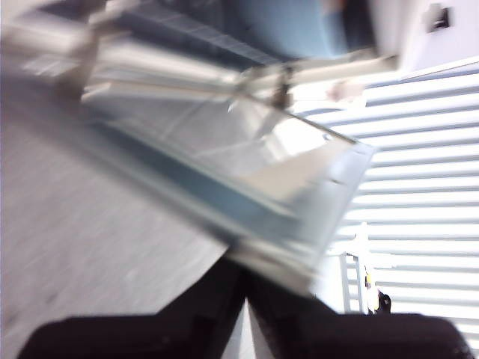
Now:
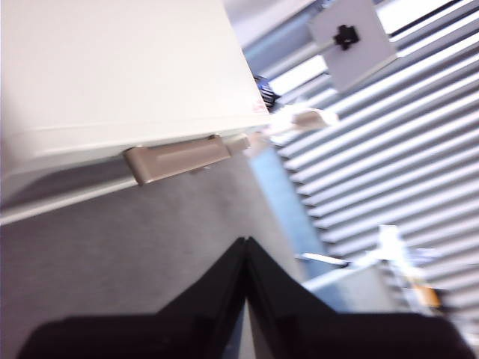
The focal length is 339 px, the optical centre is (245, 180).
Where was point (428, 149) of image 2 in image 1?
[427, 165]
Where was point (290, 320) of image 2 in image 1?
on the gripper
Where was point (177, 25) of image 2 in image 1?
out of view
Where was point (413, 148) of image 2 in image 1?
[413, 158]
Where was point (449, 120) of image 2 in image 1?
[458, 144]
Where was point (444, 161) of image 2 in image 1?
[437, 181]
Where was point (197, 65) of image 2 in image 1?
out of view
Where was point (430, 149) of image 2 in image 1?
[429, 165]
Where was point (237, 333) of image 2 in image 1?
on the gripper
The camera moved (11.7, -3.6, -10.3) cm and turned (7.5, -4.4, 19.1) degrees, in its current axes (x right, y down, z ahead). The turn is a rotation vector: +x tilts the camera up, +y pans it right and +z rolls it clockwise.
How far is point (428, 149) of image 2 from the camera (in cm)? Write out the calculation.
Match in image 1: (427, 165)
Lens distortion: small
Without the rotation = (427, 165) rotated by (-7.5, 4.4, -19.1) degrees = (451, 144)
Shift in x = 451 - 428 = 23 px
Pixels from centre = 451 - 245 = 206 px
Depth = (focal length * move right - pixels from centre * move ahead) / shift = (339 * 11.7 - 206 * (-10.3)) / 23 = (3966.3 - (-2121.8)) / 23 = 6088.1 / 23 = 264.7 cm
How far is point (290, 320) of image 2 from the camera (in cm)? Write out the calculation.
Match in image 1: it moves with the camera, so can't triangulate
Depth ~ 5.9 cm
